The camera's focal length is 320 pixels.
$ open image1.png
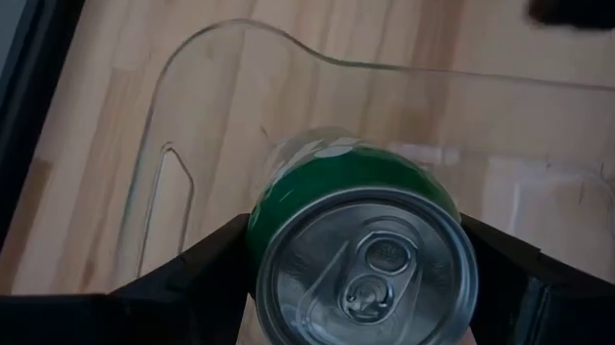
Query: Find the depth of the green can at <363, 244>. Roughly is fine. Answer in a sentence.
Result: The camera is separated from the green can at <363, 244> by 3 inches.
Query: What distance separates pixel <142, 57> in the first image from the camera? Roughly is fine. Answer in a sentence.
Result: The estimated depth of pixel <142, 57> in the first image from the camera is 9 inches.
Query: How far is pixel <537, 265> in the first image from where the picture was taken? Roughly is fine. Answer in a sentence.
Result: The depth of pixel <537, 265> in the first image is 3 inches.
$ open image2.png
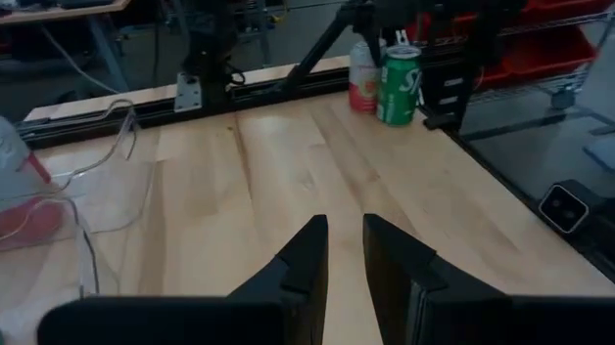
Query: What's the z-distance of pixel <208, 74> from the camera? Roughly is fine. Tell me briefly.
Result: The z-distance from the camera to pixel <208, 74> is 23 inches.
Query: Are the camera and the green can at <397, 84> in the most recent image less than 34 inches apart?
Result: yes
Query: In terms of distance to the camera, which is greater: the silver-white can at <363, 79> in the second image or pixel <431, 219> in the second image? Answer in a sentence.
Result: Of the silver-white can at <363, 79> in the second image and pixel <431, 219> in the second image, the more remote from the camera is the silver-white can at <363, 79> in the second image.
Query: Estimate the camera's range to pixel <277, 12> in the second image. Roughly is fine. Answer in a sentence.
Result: From where the picture was taken, pixel <277, 12> in the second image is about 148 inches away.
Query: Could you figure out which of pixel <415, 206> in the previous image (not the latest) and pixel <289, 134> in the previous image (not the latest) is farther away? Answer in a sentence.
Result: Given pixel <415, 206> in the previous image (not the latest) and pixel <289, 134> in the previous image (not the latest), the farther one from the lens is pixel <289, 134> in the previous image (not the latest).
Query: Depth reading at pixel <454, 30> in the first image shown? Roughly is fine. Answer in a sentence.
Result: Pixel <454, 30> in the first image shown sits 9 inches from the camera.
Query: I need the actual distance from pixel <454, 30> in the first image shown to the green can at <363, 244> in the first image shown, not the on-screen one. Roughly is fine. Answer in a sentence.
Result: Taking depth into account, pixel <454, 30> in the first image shown and the green can at <363, 244> in the first image shown are 8 inches apart.
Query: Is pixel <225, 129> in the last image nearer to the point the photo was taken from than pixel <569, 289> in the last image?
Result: no
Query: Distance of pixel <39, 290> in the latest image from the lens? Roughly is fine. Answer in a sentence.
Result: The range from the camera to pixel <39, 290> in the latest image is 14 inches.
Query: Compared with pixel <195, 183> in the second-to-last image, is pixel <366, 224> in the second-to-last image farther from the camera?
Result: no
